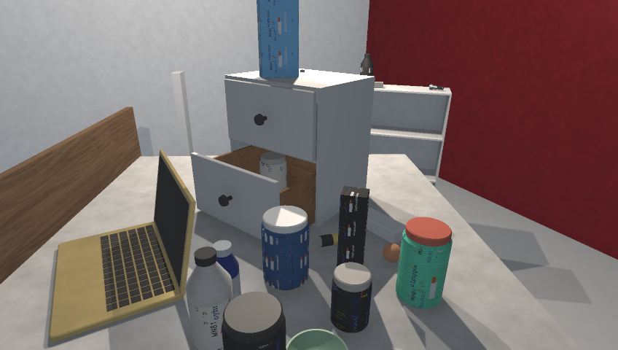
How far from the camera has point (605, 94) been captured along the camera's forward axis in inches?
85.11

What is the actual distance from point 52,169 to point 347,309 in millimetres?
752

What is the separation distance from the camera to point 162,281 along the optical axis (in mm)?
680

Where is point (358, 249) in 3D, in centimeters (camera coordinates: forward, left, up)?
(67.2, -9.2, -13.8)

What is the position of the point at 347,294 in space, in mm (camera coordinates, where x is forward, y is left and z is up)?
(553, -60, -185)

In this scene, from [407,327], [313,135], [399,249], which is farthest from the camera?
[313,135]

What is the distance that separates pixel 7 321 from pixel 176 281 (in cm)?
27.1

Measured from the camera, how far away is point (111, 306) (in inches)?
24.33

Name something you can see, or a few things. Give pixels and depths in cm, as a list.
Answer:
- bottle (208, 299): 49.3 cm
- laptop (125, 264): 72.6 cm
- jar (423, 262): 59.7 cm
- box (385, 226): 84.0 cm

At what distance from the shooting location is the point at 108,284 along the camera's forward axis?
671 millimetres

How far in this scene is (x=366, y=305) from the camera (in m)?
0.568

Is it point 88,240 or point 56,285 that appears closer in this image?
point 56,285

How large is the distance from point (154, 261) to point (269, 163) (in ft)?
1.200

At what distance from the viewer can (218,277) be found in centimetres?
50.3

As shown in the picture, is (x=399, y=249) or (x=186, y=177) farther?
(x=186, y=177)

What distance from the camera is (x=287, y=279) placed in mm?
663

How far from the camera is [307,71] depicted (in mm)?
1014

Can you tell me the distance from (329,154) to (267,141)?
16.1 centimetres
